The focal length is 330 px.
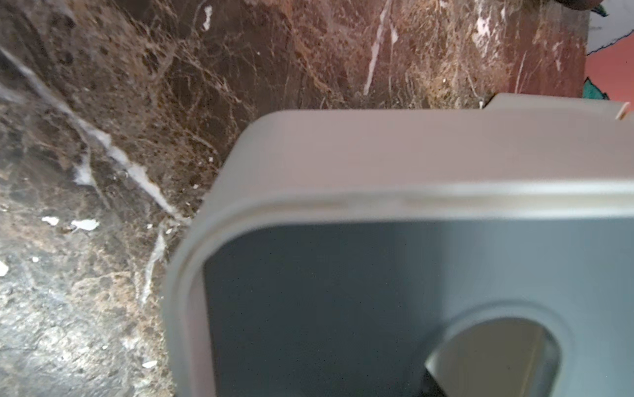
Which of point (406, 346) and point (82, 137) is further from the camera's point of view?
point (82, 137)

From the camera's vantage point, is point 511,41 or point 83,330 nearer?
point 83,330

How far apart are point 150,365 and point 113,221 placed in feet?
0.256

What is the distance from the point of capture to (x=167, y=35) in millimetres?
130

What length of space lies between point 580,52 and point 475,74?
0.872 feet

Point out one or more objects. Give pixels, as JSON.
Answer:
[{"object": "grey lid", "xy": [330, 319]}]

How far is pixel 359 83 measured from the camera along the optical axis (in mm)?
205

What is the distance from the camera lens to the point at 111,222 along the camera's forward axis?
0.140m

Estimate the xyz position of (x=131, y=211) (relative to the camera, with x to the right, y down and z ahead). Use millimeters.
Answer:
(-81, 5, 143)

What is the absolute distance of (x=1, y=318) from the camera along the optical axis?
126 millimetres

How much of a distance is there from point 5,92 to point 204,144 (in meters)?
0.071

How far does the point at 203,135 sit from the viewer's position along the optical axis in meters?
0.153

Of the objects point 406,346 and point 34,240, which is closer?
point 406,346

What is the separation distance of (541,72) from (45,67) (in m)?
0.442

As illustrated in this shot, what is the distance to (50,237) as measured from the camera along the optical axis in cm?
12.8

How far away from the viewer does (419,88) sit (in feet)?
0.801

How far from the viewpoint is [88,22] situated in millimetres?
113

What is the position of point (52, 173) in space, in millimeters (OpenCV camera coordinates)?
(-99, -9, 121)
